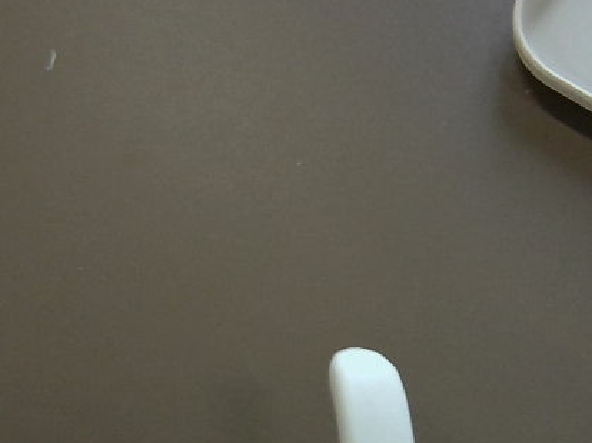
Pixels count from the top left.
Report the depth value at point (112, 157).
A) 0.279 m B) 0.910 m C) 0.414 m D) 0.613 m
A
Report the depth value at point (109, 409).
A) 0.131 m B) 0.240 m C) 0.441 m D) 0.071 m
B
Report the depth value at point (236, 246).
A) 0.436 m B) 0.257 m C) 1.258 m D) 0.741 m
B
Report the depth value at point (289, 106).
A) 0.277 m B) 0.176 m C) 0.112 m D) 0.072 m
A
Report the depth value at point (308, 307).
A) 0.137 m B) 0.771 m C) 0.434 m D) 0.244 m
D
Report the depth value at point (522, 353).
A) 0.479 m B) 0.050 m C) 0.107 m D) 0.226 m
D
